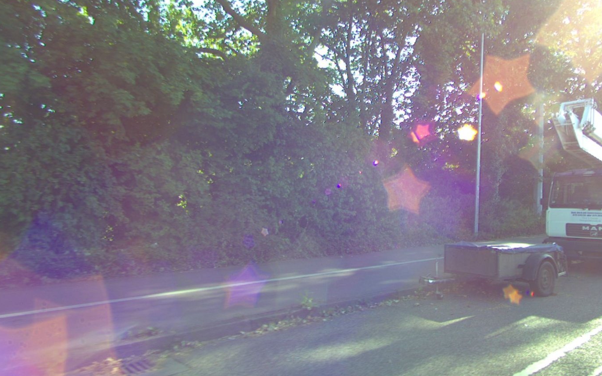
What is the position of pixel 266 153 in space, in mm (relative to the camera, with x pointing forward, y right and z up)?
(11144, -875, 836)

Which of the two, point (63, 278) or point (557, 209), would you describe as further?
point (557, 209)

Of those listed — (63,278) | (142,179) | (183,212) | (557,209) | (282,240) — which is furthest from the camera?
(557,209)

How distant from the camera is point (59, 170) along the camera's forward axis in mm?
7348

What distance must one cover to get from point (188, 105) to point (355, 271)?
15.7 ft

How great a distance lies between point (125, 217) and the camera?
324 inches

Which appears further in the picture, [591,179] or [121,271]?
[591,179]

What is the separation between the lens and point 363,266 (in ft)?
30.8

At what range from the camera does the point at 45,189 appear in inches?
285

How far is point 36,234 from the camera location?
6944mm

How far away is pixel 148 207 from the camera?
8.52 meters

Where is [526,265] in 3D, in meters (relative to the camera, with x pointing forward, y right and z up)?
(7.54, 3.88, -1.29)

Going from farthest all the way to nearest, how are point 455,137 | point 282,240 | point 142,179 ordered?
point 455,137
point 282,240
point 142,179

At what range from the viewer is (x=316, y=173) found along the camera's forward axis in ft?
37.2

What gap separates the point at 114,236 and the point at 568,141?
968 cm

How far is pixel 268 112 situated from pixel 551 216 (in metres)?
7.39

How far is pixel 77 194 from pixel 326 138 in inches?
252

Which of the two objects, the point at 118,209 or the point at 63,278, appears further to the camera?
the point at 118,209

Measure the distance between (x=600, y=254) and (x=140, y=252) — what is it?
33.6ft

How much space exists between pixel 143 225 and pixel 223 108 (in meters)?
3.35

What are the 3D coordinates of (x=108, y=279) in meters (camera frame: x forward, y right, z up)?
(7.16, -3.18, -1.46)

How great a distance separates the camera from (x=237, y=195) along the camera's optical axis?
9.91m

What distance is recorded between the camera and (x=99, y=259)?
740 centimetres
